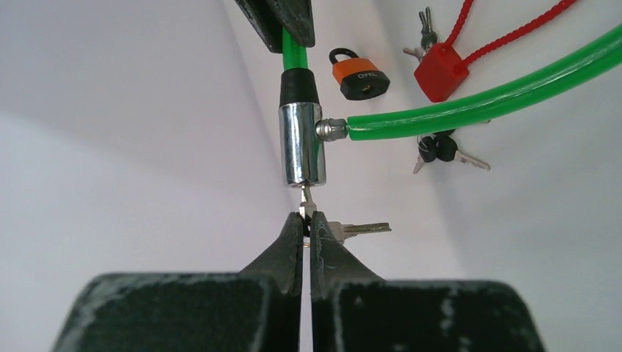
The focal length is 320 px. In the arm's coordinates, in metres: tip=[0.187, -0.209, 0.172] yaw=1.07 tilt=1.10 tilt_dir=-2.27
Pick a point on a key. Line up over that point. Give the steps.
Key: at (447, 153)
Spot straight below the gripper: (527, 129)
Gap right in the image ≈ -0.047 m
Gap up in the image ≈ -0.047 m
Image right, in the arm's axes = (cos(yaw), sin(yaw)) = (cos(1.07), sin(1.07)) = (0.480, 0.877)
Image up, in the arm's axes = (-sin(yaw), cos(yaw)) = (-0.877, 0.480)
Move = gap right × image right + gap up × image up = -0.047 × (0.480, 0.877) + (-0.047) × (-0.877, 0.480) = (0.019, -0.064) m
Goal = tip + move = (0.187, -0.209) + (0.019, -0.064) = (0.206, -0.273) m
Distance to move = √(0.019² + (-0.064)²) = 0.067 m
Lined up to begin with (within 0.02 m)? 0.067 ≥ 0.02, so no
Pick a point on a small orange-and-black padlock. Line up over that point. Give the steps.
Small orange-and-black padlock: at (364, 82)
Spot straight below the gripper: (527, 129)
Gap right in the image ≈ -0.139 m
Gap up in the image ≈ -0.015 m (measured parallel to the ground, though from here the point appears above the landing spot)
Image right, in the arm's axes = (cos(yaw), sin(yaw)) = (cos(1.07), sin(1.07)) = (0.480, 0.877)
Image up, in the arm's axes = (-sin(yaw), cos(yaw)) = (-0.877, 0.480)
Move = gap right × image right + gap up × image up = -0.139 × (0.480, 0.877) + (-0.015) × (-0.877, 0.480) = (-0.054, -0.129) m
Goal = tip + move = (0.187, -0.209) + (-0.054, -0.129) = (0.133, -0.338) m
Distance to move = √((-0.054)² + (-0.129)²) = 0.140 m
Lined up to begin with (within 0.02 m)? 0.140 ≥ 0.02, so no
